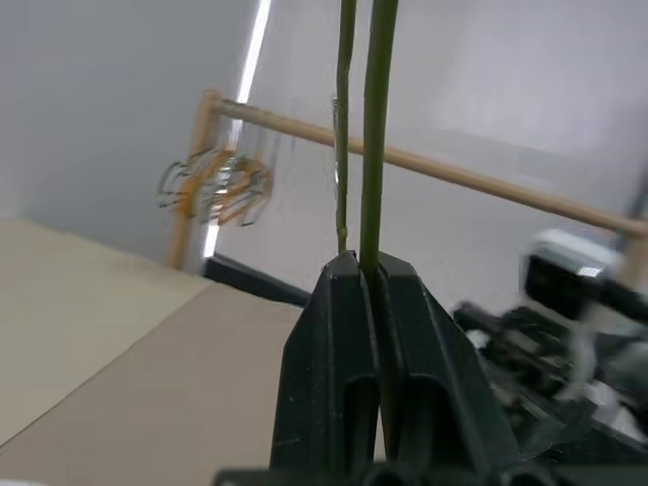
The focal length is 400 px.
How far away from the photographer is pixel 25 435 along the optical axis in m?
0.336

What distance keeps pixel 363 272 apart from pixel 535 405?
17.6 centimetres

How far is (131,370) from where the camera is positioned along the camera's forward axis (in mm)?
455

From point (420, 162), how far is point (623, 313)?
1.846 ft

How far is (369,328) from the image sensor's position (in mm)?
67

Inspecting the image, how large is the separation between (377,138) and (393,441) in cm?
5.3

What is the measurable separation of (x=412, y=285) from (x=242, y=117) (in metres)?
0.755

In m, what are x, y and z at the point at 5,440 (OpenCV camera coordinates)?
(-0.265, 0.165, 0.327)

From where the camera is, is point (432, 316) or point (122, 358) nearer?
point (432, 316)

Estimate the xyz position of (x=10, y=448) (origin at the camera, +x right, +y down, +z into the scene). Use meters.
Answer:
(-0.257, 0.169, 0.322)

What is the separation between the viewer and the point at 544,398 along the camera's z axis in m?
0.206

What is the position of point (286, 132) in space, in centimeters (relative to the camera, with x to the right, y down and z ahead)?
(-7.3, -21.4, 76.9)

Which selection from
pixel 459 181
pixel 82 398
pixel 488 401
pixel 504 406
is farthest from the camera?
pixel 459 181

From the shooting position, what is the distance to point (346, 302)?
0.072m

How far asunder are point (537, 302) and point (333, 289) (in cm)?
20.4

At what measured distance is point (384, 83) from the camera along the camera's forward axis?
6.6 cm

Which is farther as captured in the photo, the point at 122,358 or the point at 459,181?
the point at 459,181

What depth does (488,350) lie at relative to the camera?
0.222m

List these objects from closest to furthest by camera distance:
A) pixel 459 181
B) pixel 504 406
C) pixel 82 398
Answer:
pixel 504 406
pixel 82 398
pixel 459 181

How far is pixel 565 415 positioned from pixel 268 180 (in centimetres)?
78.6

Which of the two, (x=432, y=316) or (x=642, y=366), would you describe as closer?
(x=432, y=316)

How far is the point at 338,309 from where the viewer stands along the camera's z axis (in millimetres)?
70

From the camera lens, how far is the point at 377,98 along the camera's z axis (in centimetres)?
6.7
